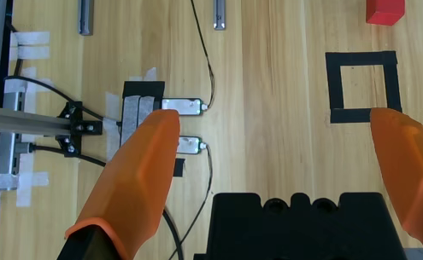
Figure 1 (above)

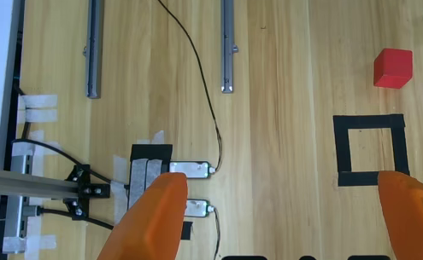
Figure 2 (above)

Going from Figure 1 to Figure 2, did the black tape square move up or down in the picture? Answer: down
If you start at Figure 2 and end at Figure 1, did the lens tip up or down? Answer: down
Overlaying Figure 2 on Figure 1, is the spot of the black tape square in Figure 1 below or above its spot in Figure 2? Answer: above
